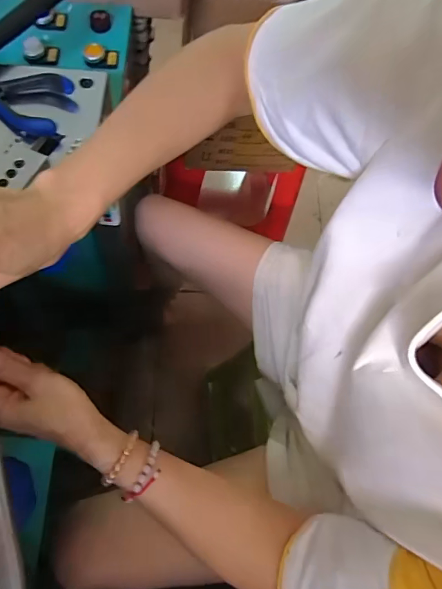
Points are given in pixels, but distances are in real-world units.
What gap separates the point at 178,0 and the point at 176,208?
0.973 feet

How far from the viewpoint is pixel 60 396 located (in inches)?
13.06

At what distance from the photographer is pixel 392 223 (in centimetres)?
31.3

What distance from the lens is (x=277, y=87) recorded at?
32.0 cm

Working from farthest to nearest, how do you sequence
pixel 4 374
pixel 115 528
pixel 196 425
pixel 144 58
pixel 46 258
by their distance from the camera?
pixel 196 425 > pixel 144 58 > pixel 115 528 > pixel 4 374 > pixel 46 258

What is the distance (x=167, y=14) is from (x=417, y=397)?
63.3cm

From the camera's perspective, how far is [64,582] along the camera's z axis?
0.372 metres

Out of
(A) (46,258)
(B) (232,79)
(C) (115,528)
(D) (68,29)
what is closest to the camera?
(A) (46,258)

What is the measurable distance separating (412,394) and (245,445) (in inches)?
28.87

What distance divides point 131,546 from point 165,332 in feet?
2.280

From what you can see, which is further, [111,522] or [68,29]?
[68,29]

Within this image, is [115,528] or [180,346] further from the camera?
[180,346]

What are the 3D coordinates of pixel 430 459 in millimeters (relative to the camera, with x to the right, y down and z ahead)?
(117, 95, 243)

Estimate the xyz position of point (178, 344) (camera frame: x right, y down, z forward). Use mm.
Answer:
(-122, 135, 1060)

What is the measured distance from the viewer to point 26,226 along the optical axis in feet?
0.840

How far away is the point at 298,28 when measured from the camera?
12.01 inches

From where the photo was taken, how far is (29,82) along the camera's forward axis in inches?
14.65

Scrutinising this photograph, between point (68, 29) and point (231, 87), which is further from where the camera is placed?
point (68, 29)

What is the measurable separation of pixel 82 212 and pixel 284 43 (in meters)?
0.193

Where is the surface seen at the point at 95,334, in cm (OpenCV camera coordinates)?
(-33.3, 10.5, 101.4)

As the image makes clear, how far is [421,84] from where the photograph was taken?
0.245m

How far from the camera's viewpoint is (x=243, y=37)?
1.195 feet

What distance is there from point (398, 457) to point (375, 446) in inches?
1.06
